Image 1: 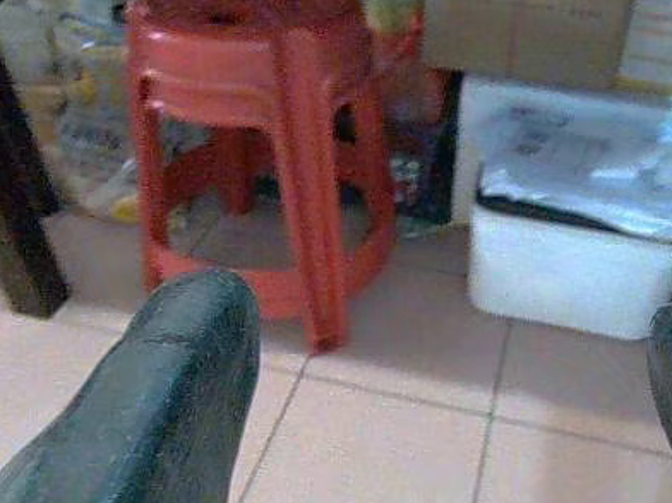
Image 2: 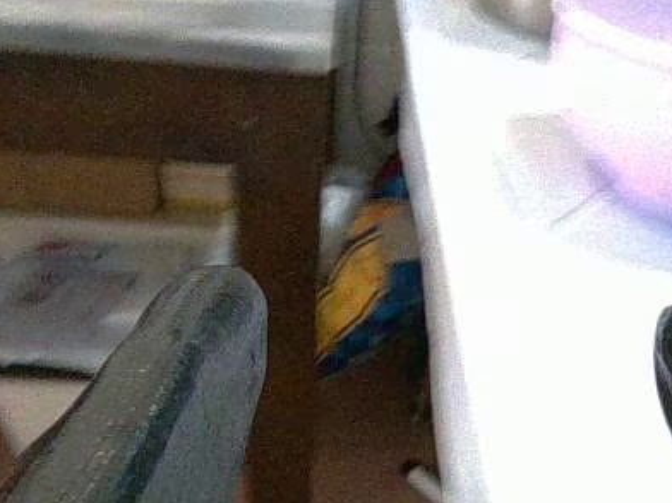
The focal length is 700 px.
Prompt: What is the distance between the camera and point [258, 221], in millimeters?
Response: 493 mm or so.

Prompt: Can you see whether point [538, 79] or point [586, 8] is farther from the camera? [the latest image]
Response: My answer is point [538, 79].

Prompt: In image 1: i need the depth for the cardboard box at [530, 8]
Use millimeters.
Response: 996 mm.

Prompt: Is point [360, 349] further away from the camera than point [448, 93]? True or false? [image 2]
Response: true

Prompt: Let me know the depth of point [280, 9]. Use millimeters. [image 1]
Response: Maybe 860 mm.

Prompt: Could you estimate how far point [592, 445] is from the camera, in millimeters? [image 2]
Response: It's about 156 mm away.

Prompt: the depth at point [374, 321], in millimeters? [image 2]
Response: Maybe 858 mm.

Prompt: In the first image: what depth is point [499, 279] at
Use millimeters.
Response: Close to 1023 mm.

